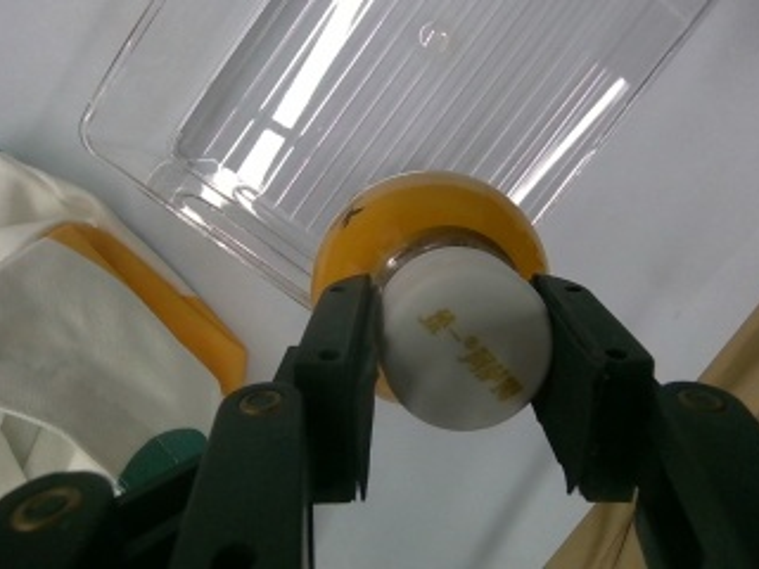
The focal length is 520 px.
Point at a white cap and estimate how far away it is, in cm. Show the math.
Position in the image: (463, 356)
Opposite edges: (464, 247), (464, 430)
Size in pixels = 430 - 247 = 183 px
True size ≈ 3.3 cm
Distance from the camera = focal length · true size / size in pixels = 520 · 3.3 / 183 = 9.4 cm
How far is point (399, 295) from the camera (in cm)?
9.1
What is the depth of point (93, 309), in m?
0.19
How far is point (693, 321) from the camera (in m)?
0.29
